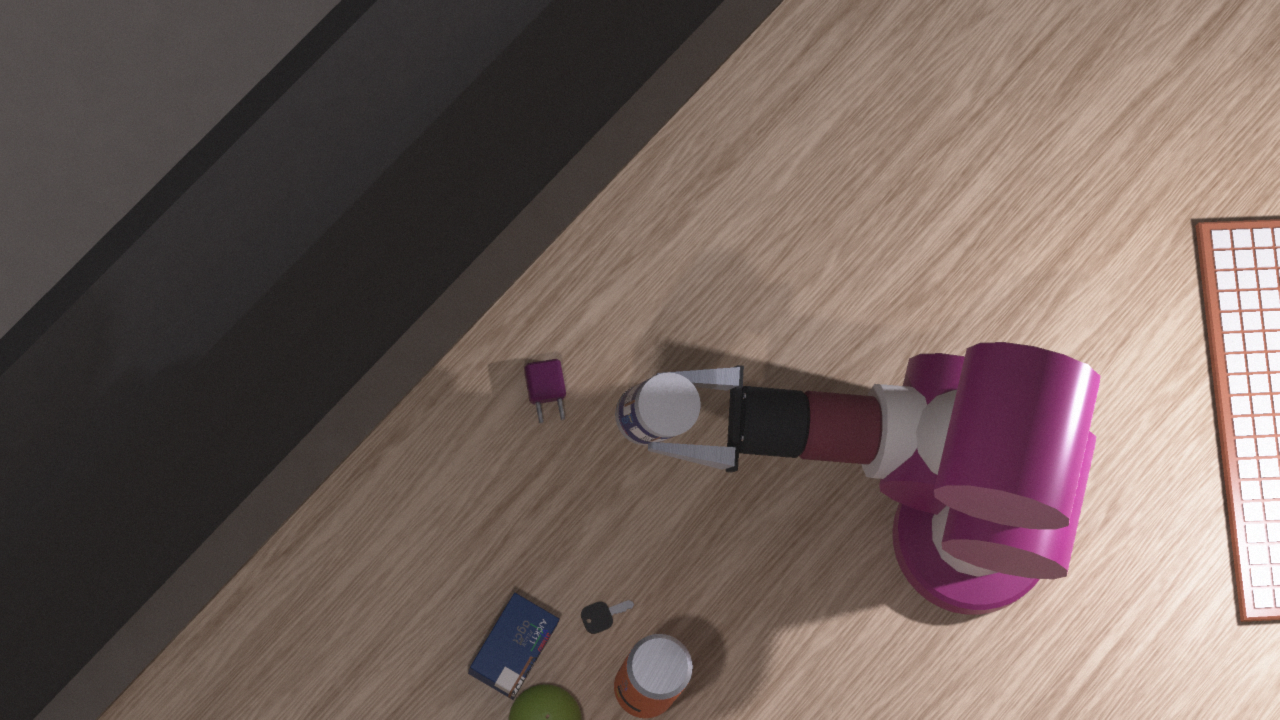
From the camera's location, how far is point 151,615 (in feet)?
10.659

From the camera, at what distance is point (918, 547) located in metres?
2.469

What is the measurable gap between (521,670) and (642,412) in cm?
26.4

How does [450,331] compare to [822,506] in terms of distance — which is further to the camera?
[450,331]

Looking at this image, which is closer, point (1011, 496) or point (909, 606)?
point (1011, 496)

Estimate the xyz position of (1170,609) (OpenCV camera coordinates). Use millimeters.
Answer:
(460, 216, 2512)

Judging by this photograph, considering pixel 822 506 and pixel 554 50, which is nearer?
pixel 822 506

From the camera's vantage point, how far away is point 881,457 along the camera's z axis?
7.792 ft

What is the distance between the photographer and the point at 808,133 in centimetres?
258.7

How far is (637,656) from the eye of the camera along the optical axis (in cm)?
232.5

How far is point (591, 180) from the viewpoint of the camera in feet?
11.215

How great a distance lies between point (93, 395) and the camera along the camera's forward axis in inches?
93.69

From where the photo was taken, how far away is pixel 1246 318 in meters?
2.565

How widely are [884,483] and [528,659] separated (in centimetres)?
33.0

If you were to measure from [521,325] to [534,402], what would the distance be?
0.238 feet

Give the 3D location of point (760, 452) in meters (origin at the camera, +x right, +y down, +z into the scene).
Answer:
(0.099, 0.076, 2.373)

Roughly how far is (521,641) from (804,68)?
584 mm
